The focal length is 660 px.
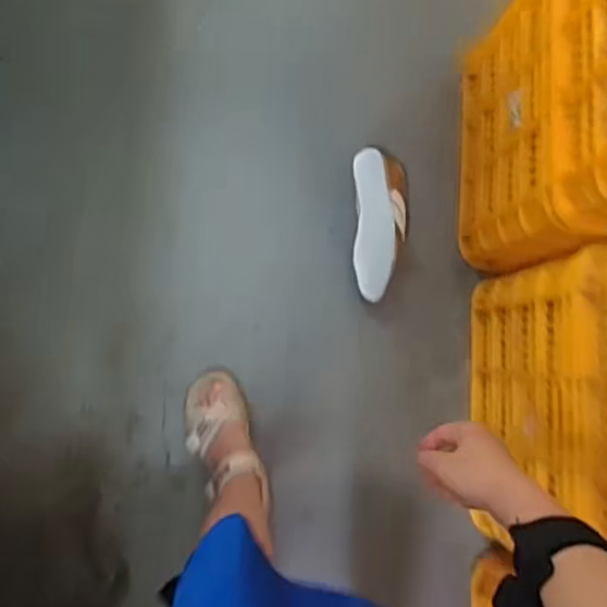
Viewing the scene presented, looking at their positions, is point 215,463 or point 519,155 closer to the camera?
point 519,155

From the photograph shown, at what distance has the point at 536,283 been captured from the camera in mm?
938

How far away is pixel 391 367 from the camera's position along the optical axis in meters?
1.14

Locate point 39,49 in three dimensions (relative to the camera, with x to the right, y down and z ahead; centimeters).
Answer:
(-50.4, -48.2, 117.4)

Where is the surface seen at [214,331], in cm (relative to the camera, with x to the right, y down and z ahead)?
(-15.5, 4.3, 115.1)

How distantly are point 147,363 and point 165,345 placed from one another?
4.5 centimetres

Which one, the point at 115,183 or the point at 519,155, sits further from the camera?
the point at 115,183

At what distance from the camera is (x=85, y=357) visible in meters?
1.15

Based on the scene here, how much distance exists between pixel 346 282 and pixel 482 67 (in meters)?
0.45

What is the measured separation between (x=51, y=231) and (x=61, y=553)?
20.97 inches

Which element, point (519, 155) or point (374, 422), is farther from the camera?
point (374, 422)

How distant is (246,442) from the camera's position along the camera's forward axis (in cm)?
108.7

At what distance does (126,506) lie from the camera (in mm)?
1130

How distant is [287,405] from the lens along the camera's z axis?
112.2 centimetres

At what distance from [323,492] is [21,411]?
52.0 cm

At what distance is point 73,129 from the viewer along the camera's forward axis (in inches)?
45.93

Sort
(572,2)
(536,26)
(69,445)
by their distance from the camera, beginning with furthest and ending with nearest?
(69,445)
(536,26)
(572,2)

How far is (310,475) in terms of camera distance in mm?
1089

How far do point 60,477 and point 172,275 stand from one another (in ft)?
1.24

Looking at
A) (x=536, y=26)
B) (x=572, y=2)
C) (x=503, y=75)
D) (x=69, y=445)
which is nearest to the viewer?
(x=572, y=2)

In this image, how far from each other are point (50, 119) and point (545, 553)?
107.1cm

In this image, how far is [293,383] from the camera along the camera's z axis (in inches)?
44.47

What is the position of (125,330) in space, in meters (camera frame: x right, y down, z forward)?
(-0.313, 0.043, 1.155)
